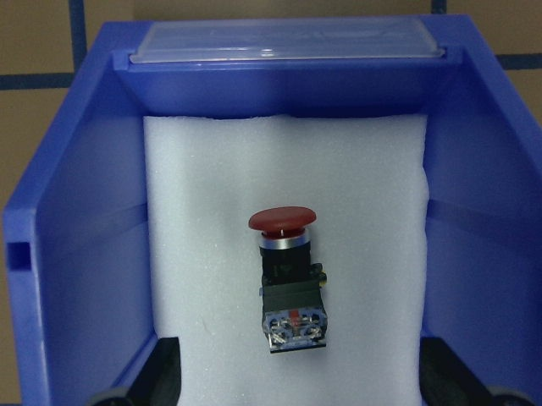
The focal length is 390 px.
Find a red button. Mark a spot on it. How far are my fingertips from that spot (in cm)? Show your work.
Where the fingertips would meet: at (303, 345), depth ≈ 16.0 cm
Red button: at (286, 222), depth ≈ 21.0 cm
Ahead = object depth - fingertip depth = 21.0 - 16.0 = 5.0 cm
Right of the fingertips ≈ -0.5 cm
Down from the fingertips ≈ -4.8 cm
Distance = √(ahead² + right² + down²) = √(5.0² + (-0.5)² + (-4.8)²) = 6.9 cm
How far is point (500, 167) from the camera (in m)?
0.168
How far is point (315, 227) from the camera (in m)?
0.245
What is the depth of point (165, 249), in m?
0.246
